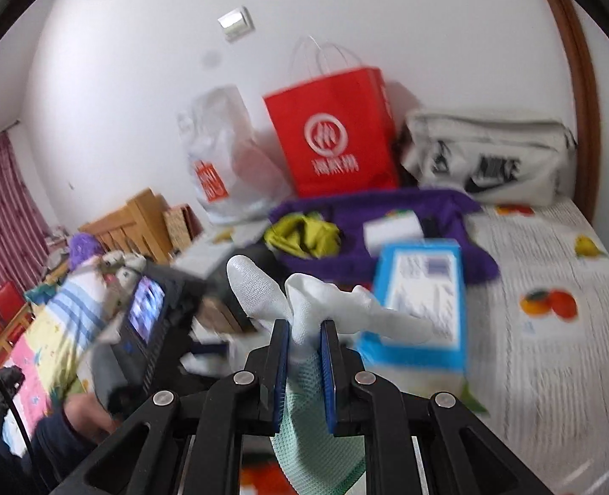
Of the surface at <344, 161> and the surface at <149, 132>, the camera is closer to the surface at <344, 161>.
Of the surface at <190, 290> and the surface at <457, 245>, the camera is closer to the surface at <190, 290>.
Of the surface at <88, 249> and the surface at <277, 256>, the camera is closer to the surface at <277, 256>.
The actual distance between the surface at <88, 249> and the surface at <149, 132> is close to 1.13 m.
